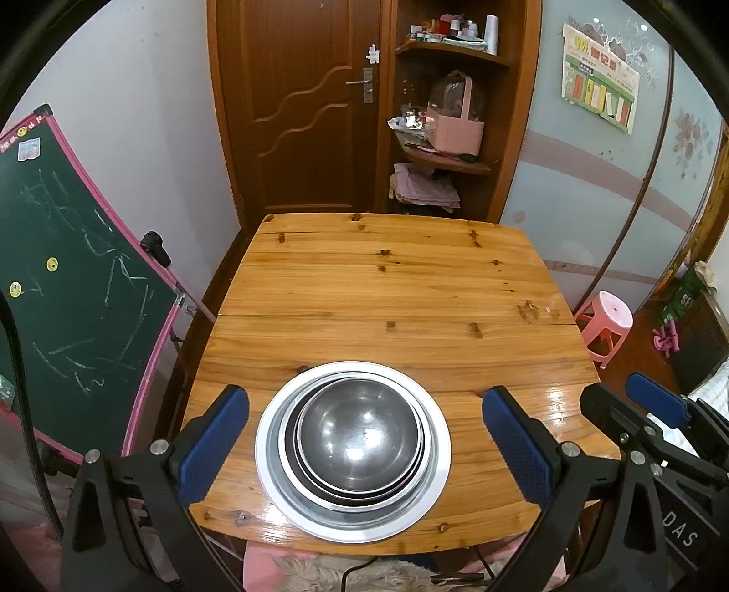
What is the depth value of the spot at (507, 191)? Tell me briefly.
Approximately 31.5 inches.
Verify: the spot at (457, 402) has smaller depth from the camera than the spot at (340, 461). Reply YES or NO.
NO
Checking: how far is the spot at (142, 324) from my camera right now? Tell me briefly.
Somewhere near 19.7 inches.
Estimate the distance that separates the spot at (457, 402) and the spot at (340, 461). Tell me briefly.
About 7.5 inches.
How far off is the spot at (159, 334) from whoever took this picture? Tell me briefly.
21.4 inches from the camera.
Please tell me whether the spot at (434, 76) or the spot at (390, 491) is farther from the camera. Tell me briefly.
The spot at (434, 76) is deeper.
